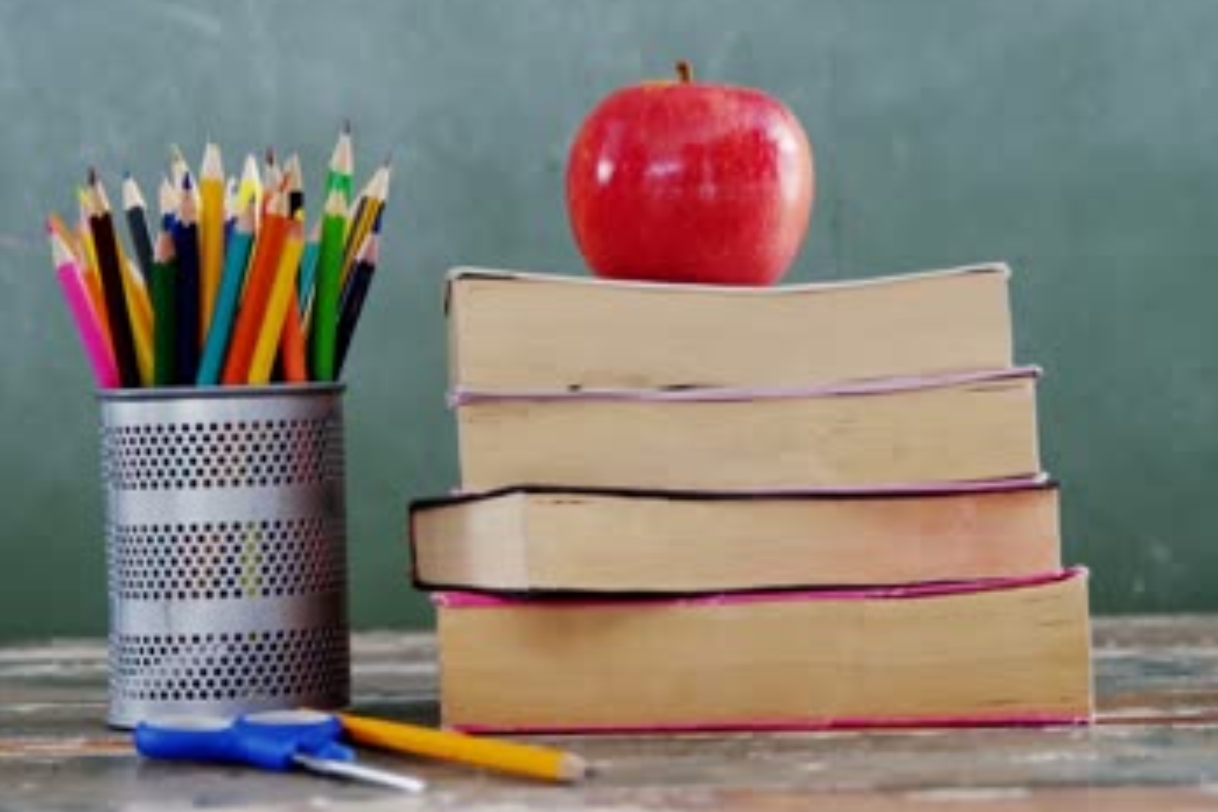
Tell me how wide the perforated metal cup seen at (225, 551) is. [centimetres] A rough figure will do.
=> 7
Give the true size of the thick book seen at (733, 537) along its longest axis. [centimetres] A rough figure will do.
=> 19
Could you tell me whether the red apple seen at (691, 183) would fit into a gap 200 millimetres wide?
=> Yes.
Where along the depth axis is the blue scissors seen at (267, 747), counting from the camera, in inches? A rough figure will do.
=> 36
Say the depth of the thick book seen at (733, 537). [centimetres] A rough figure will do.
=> 95
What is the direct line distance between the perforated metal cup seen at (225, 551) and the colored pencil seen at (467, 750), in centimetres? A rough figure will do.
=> 13
